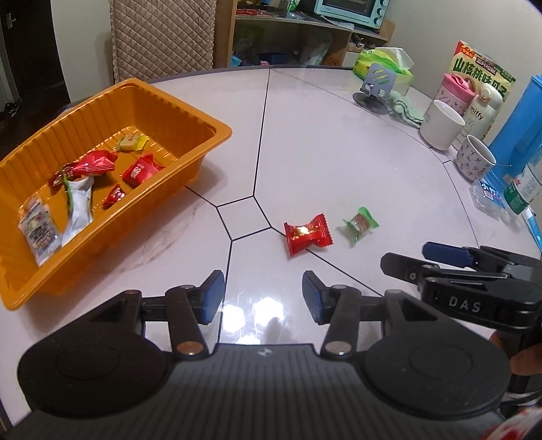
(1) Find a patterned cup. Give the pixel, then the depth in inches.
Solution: (474,159), 14.1 inches
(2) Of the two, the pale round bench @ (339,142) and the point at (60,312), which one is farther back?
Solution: The pale round bench @ (339,142).
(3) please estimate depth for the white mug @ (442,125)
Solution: 15.3 inches.
